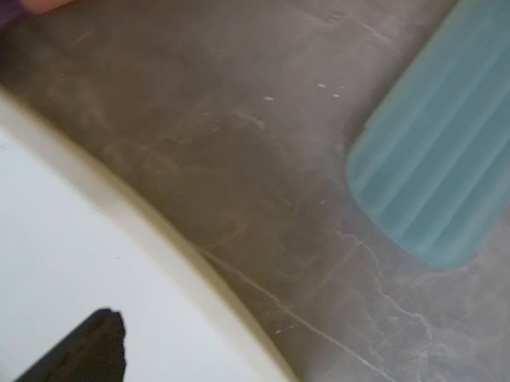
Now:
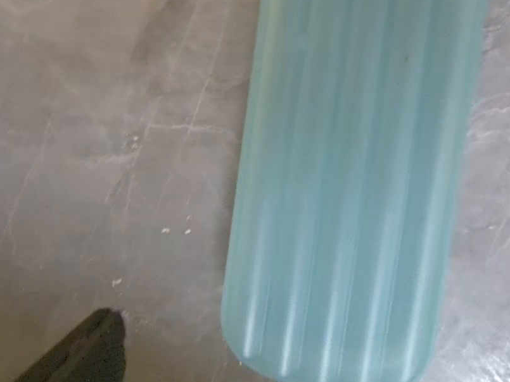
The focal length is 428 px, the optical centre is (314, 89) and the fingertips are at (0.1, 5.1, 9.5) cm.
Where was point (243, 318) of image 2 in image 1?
[362, 166]
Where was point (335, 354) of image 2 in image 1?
[408, 224]
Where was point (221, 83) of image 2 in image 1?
[409, 18]
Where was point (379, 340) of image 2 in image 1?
[438, 232]
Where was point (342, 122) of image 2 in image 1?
[478, 89]
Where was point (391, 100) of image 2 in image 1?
out of view
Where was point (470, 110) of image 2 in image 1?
out of view
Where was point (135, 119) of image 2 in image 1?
[342, 4]
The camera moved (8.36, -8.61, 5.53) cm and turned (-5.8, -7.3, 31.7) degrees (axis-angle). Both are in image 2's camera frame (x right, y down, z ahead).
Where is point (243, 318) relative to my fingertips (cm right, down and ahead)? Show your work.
Match in image 1: (362, 166)
Lens distortion: small
Corrected for the turn = (362, 166) rotated by (5.8, 7.3, -31.7) degrees = (437, 73)
Shift in y = 73 − 318 = -245 px
Pixels from centre = 73 − 89 = -16 px
Depth = (focal length × move down − pixels from centre × move ahead) ÷ shift = (428 × (-8.61) − (-16) × 5.53) ÷ (-245) = (-3685.08 − (-88.48)) ÷ (-245) = -3596.6 ÷ (-245) = 14.7 cm
Right of the camera ≈ -2.4 cm
Down from the camera ≈ 7.4 cm
Offset = (right, down, depth) − fingertips = (-2.4, 7.4, 14.7) − (0.1, 5.1, 9.5) = (-2.5, 2.3, 5.2) cm
Would the fingertips close on that exact spot? no
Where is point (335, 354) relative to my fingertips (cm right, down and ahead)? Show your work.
Match in image 1: (408, 224)
Lens distortion: small
Corrected for the turn = (408, 224) rotated by (5.8, 7.3, -31.7) degrees = (510, 99)
Shift in y = 99 − 354 = -255 px
Pixels from centre = 99 − 89 = 10 px
Depth = (focal length × move down − pixels from centre × move ahead) ÷ shift = (428 × (-8.61) − 10 × 5.53) ÷ (-255) = (-3685.08 − 55.3) ÷ (-255) = -3740.38 ÷ (-255) = 14.7 cm
Right of the camera ≈ 0.7 cm
Down from the camera ≈ 8.5 cm
Offset = (right, down, depth) − fingertips = (0.7, 8.5, 14.7) − (0.1, 5.1, 9.5) = (0.6, 3.4, 5.2) cm
Would the fingertips close on that exact spot? no
